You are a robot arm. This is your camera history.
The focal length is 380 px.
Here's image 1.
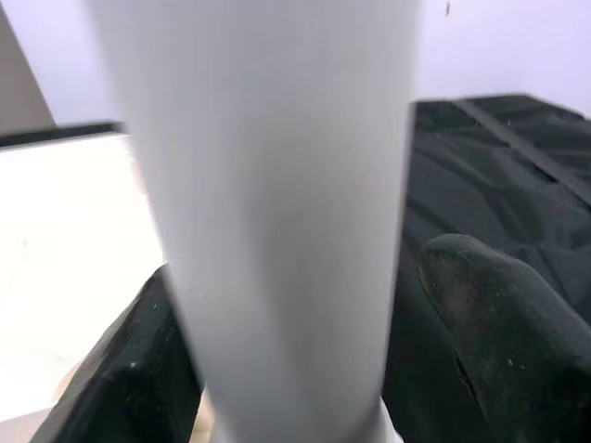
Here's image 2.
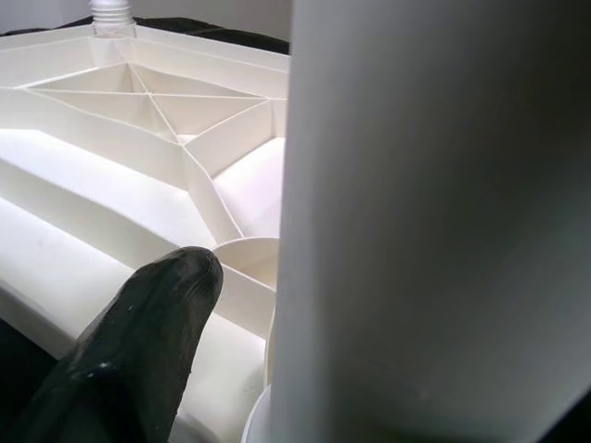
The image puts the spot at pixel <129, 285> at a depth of seventy-four millimetres.
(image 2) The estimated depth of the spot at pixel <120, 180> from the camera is two hundred fifty-nine millimetres.
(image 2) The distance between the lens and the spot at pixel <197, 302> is eighty-one millimetres.
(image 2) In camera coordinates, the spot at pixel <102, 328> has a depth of sixty-one millimetres.
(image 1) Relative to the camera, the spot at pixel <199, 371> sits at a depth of sixty-six millimetres.
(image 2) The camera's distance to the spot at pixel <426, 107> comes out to sixty-one millimetres.
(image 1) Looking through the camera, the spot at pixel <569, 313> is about sixty-one millimetres away.
